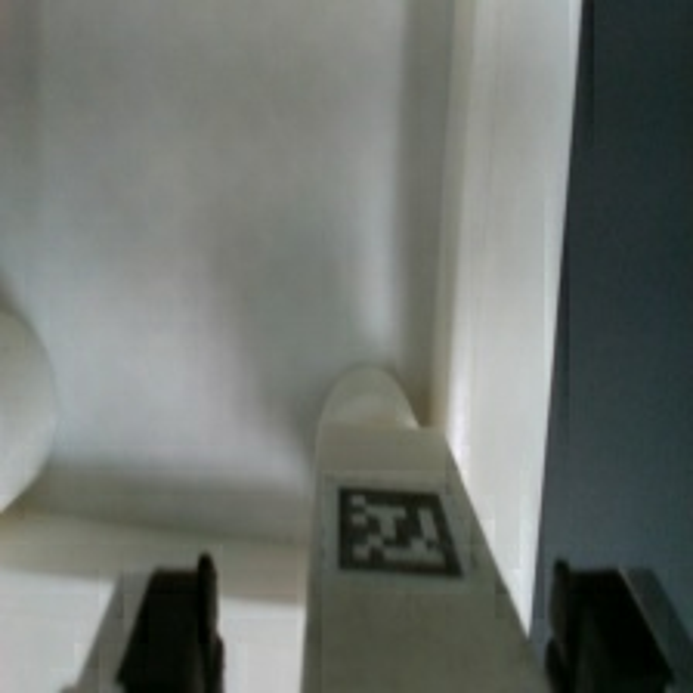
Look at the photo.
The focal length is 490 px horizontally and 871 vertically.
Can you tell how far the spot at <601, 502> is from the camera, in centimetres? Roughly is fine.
16 centimetres

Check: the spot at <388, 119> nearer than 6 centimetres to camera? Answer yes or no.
No

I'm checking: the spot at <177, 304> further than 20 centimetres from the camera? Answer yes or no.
No

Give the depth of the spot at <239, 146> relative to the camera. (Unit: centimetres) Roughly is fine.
14 centimetres

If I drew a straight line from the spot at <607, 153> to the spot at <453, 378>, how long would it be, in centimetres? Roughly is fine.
7 centimetres

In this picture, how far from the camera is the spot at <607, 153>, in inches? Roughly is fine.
6 inches

